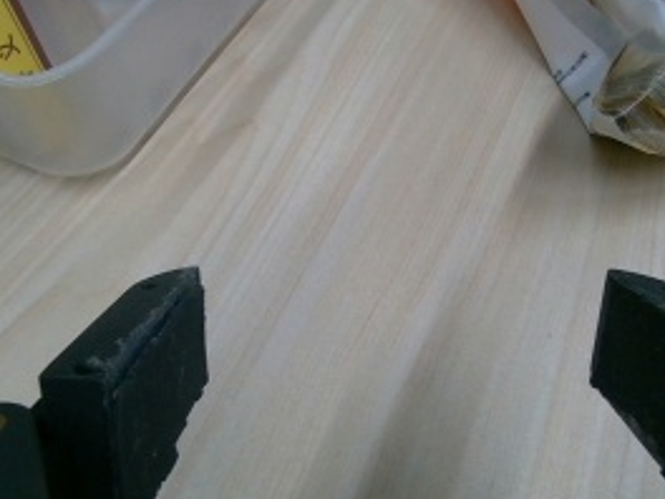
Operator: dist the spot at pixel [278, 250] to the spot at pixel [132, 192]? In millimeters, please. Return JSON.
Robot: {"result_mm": 57}
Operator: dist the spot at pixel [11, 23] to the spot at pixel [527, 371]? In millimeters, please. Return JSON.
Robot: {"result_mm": 183}
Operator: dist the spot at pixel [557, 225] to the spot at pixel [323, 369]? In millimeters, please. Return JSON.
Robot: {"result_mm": 95}
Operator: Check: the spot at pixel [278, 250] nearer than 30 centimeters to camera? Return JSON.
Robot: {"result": true}
